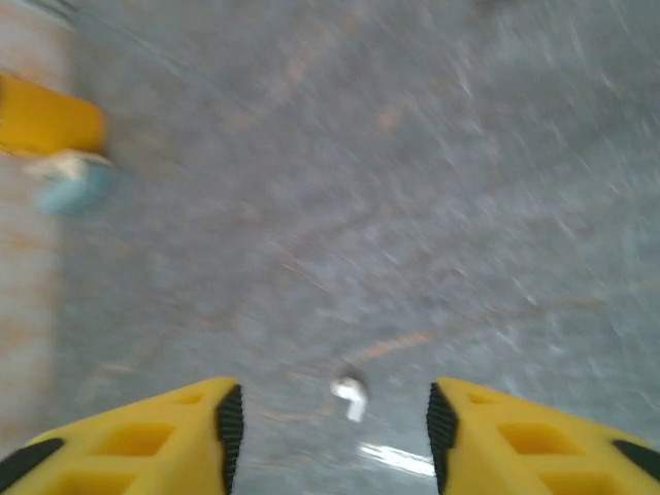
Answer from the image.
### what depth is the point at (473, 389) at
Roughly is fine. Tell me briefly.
Relative to the camera, the point at (473, 389) sits at a depth of 8 cm.

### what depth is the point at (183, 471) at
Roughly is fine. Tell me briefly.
Relative to the camera, the point at (183, 471) sits at a depth of 6 cm.

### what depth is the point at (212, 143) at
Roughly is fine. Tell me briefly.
Relative to the camera, the point at (212, 143) sits at a depth of 43 cm.

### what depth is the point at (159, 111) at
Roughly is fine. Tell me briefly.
Relative to the camera, the point at (159, 111) sits at a depth of 49 cm.

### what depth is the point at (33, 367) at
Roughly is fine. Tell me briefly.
Relative to the camera, the point at (33, 367) sits at a depth of 63 cm.

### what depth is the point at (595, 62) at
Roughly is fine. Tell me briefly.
Relative to the camera, the point at (595, 62) sits at a depth of 24 cm.

